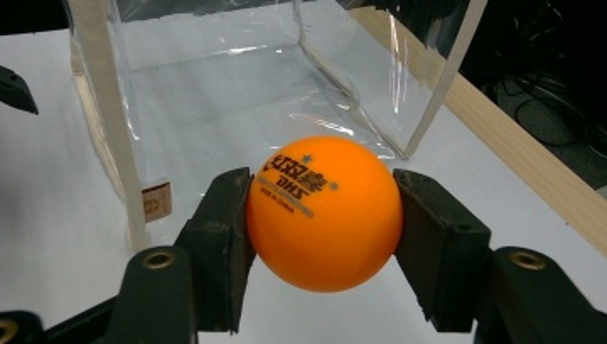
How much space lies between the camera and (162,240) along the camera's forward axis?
25.4 centimetres

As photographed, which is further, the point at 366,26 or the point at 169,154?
the point at 366,26

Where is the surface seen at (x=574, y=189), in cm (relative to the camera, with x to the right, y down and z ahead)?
(28.2, 1.9, 38.9)

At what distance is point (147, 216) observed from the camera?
22.3 centimetres

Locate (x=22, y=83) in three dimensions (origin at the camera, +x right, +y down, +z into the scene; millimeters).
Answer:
(-155, -49, 196)

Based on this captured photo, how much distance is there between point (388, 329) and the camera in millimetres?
243

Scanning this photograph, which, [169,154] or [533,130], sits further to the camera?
[533,130]

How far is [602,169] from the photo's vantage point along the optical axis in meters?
1.398

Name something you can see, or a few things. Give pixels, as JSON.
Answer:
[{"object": "ball", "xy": [322, 211]}]

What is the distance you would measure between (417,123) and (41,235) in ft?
0.981

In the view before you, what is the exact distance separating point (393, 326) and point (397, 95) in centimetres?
25.0

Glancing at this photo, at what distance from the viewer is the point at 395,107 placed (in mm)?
391

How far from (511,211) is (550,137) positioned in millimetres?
1402

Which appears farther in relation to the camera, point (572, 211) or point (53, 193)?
point (572, 211)

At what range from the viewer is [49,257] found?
9.17 inches

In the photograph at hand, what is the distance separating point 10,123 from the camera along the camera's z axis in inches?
11.56

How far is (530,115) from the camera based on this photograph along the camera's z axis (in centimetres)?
154.1

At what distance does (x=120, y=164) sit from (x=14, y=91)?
3.27 inches
